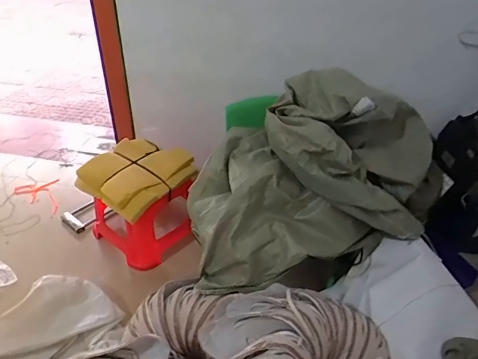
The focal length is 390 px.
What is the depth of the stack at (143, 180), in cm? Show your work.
Endpoints: (108, 207), (183, 149)
Actual span ≈ 30.0 cm
Apparent span = √((183 - 108)² + (207 - 149)²) = 95 px
Depth = focal length × actual span / apparent span = 390 × 30.0 / 95 = 123.2 cm
